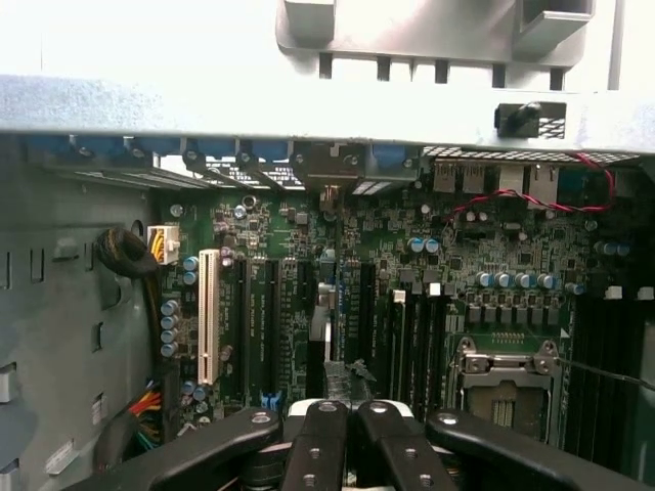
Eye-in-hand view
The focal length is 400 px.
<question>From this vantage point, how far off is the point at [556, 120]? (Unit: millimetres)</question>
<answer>From the viewpoint of this photo, the point at [556, 120] is 111 millimetres away.</answer>
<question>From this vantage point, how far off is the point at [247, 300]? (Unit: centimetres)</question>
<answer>In this image, the depth of the point at [247, 300] is roughly 26.3 centimetres.</answer>
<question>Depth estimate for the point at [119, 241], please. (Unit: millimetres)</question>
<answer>The distance from the camera to the point at [119, 241] is 203 millimetres.</answer>
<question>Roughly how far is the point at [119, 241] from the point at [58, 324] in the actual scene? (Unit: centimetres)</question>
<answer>Straight-line distance, the point at [119, 241] to the point at [58, 324]: 4.8 centimetres.</answer>
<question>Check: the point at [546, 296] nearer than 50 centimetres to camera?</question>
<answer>yes</answer>
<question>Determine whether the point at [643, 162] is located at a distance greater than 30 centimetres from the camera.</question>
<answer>no</answer>
